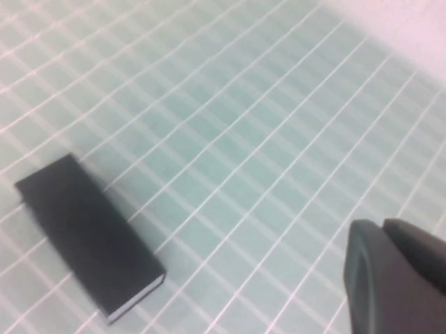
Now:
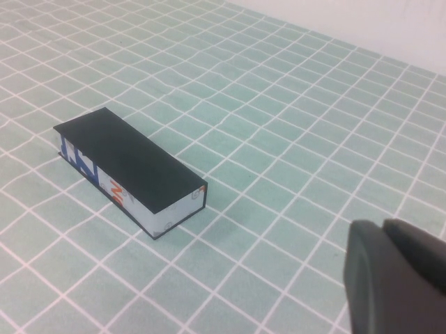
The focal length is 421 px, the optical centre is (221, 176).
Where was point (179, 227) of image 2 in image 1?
[135, 308]
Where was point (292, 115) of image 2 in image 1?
[272, 150]
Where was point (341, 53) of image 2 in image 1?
[342, 52]
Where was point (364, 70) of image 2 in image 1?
[363, 82]
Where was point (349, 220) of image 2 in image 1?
[304, 302]
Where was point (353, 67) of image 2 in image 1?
[352, 77]
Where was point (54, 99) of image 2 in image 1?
[16, 119]
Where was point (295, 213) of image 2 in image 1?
[253, 291]
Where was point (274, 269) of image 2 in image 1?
out of view
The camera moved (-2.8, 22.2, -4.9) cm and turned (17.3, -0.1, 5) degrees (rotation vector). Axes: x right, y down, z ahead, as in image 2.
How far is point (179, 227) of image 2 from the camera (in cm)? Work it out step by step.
In image 1: (135, 308)
Lens distortion: small
With the camera's turn undone = (135, 308) rotated by (-17.3, 0.1, -5) degrees = (142, 476)
Disparity in y = 476 - 227 = 249 px
Pixels from centre = 476 - 176 = 300 px
Depth = (focal length * move down - pixels from centre * move ahead) / disparity = (421 * 22.2 - 300 * (-4.9)) / 249 = (9346.2 - (-1470)) / 249 = 10816.2 / 249 = 43.4 cm
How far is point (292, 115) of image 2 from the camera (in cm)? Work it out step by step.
In image 1: (272, 150)
Lens distortion: small
With the camera's turn undone = (272, 150) rotated by (-17.3, 0.1, -5) degrees = (277, 274)
Disparity in y = 274 - 115 = 159 px
Pixels from centre = 274 - 176 = 98 px
Depth = (focal length * move down - pixels from centre * move ahead) / disparity = (421 * 22.2 - 98 * (-4.9)) / 159 = (9346.2 - (-480.2)) / 159 = 9826.4 / 159 = 61.8 cm
